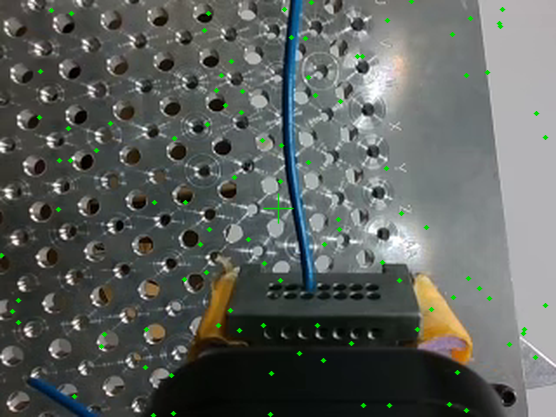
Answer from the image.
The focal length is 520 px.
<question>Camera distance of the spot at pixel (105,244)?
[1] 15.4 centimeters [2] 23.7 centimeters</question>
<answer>2</answer>
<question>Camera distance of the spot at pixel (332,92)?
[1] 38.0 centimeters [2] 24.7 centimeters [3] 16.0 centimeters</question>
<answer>2</answer>
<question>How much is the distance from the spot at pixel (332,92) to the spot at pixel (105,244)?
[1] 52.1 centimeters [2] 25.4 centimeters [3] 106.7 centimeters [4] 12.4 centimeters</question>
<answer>4</answer>
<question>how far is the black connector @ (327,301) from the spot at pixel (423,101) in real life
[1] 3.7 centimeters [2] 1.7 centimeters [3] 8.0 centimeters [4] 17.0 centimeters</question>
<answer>4</answer>
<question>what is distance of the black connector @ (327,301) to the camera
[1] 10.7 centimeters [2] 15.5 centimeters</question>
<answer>1</answer>
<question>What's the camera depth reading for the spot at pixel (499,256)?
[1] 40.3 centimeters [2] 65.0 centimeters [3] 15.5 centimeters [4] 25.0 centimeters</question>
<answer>4</answer>
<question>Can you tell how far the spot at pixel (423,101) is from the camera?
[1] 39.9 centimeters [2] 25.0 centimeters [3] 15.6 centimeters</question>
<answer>2</answer>
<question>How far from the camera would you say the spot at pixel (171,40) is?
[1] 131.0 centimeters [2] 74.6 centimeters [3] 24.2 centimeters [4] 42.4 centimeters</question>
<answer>3</answer>
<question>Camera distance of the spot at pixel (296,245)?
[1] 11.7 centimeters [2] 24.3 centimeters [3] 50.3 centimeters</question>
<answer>2</answer>
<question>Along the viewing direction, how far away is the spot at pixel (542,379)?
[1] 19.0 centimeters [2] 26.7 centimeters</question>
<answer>2</answer>
